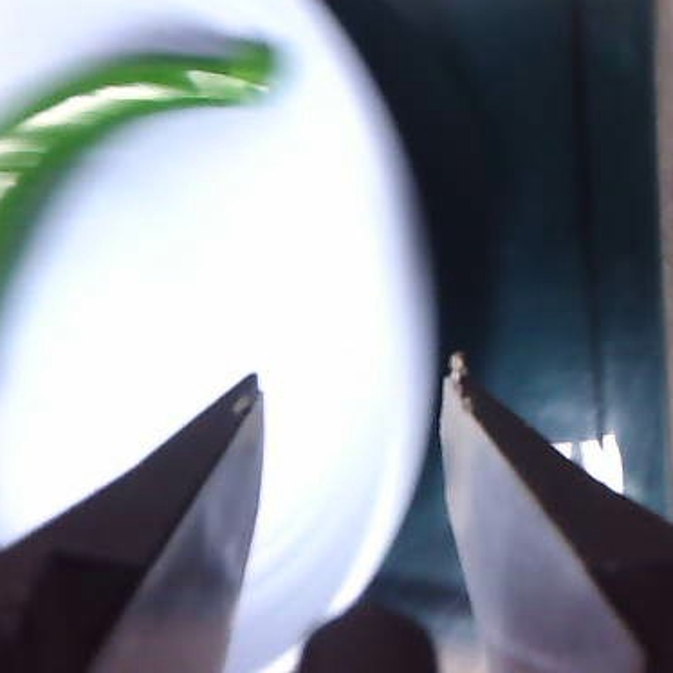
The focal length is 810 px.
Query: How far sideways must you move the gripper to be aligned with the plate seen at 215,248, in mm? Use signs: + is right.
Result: -34
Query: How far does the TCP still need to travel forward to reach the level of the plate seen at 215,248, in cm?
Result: 7.7
